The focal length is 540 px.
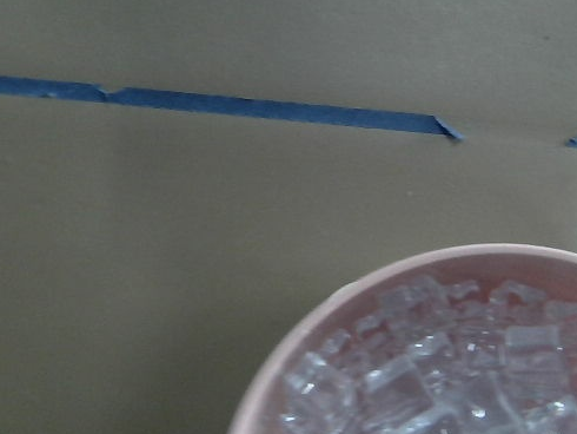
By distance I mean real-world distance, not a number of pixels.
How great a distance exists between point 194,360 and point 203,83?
5.94 inches

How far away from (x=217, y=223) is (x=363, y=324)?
0.352 ft

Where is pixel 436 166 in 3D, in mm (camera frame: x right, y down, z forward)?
(80, -27, 291)

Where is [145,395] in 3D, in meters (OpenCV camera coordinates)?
(-0.077, 0.096, 0.296)

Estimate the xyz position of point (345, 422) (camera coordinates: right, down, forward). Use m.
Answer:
(0.024, 0.087, 0.228)

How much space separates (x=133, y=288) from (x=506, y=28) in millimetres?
247

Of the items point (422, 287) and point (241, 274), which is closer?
point (422, 287)

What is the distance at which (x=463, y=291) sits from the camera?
229 mm

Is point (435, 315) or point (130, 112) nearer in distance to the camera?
point (435, 315)

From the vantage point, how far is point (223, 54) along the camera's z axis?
1.000 ft

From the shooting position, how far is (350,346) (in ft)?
0.76

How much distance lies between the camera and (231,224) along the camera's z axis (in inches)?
11.76

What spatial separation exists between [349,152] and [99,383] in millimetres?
184

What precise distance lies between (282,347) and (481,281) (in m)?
0.09

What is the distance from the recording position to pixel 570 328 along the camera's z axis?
0.22 m

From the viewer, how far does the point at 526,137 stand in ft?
0.94

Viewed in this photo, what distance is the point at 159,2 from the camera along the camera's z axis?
310 millimetres

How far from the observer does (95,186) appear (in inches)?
12.04

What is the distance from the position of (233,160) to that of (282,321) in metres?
0.09

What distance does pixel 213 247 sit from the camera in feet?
0.98

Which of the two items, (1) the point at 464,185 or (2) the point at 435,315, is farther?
(1) the point at 464,185
